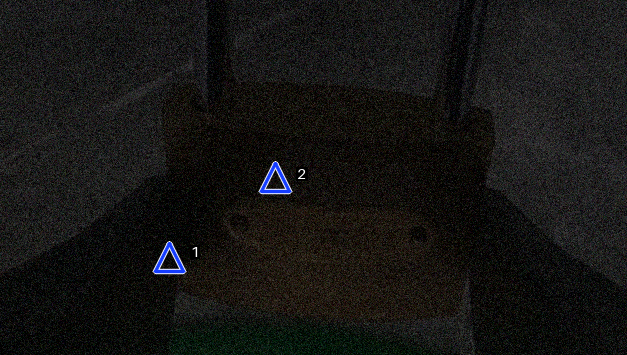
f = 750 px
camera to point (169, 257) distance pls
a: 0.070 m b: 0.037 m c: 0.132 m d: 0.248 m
c
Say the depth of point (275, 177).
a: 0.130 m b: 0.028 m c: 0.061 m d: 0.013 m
a
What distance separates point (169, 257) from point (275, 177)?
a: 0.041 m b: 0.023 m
b
